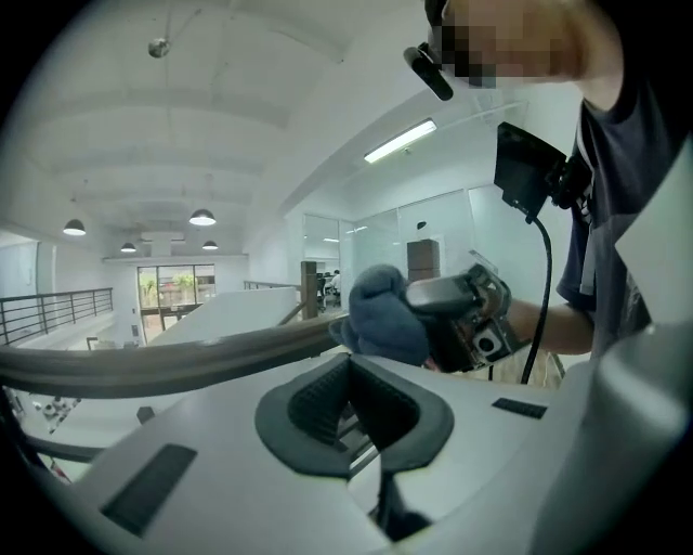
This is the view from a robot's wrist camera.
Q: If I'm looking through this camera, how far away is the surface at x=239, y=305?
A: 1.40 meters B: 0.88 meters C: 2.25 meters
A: A
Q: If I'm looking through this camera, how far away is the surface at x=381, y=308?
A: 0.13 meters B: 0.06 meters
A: A
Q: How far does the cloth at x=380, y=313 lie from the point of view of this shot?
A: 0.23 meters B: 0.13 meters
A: B
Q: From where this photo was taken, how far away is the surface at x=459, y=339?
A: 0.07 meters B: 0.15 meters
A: B
